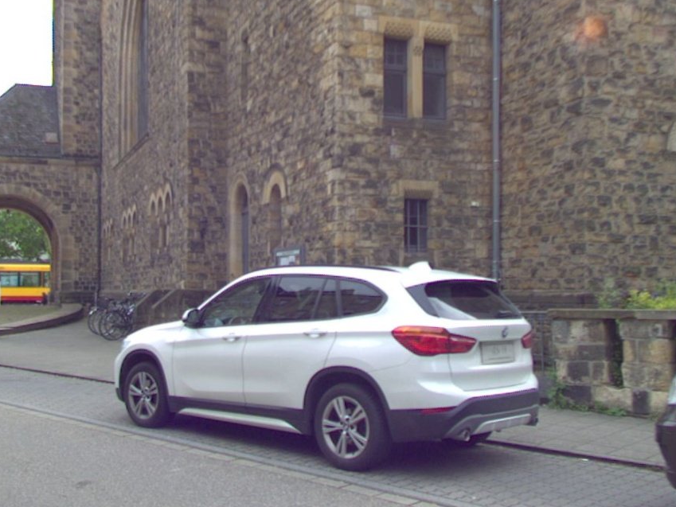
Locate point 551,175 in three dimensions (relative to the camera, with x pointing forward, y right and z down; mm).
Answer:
(13610, 3460, -1241)

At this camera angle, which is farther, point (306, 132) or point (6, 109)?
point (6, 109)

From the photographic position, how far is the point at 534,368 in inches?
262

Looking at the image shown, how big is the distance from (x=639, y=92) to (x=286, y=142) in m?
6.30

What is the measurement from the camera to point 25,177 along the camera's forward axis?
107 ft

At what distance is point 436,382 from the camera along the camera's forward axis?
5781 mm

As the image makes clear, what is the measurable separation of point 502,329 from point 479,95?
9448 millimetres

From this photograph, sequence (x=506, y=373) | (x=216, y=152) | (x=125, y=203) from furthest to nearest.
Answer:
(x=125, y=203) > (x=216, y=152) > (x=506, y=373)

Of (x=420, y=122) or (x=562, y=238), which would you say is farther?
(x=420, y=122)

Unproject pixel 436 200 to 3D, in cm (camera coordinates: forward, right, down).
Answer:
(1449, 173, -90)

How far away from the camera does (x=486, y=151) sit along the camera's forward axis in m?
14.9

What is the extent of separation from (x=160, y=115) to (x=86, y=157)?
1292 cm

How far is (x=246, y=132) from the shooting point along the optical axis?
1827cm

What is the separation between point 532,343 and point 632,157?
24.9 feet

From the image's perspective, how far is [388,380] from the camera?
5.88 metres

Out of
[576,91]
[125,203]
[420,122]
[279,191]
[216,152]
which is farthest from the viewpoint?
[125,203]

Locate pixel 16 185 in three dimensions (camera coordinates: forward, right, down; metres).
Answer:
(32.47, -13.65, -2.86)

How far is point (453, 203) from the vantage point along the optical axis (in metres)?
14.5

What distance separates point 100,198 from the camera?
33765 mm

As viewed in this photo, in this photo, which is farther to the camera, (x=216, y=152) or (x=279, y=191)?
(x=216, y=152)

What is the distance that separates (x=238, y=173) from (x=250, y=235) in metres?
1.68

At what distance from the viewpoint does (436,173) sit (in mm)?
14397

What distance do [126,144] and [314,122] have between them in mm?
17341
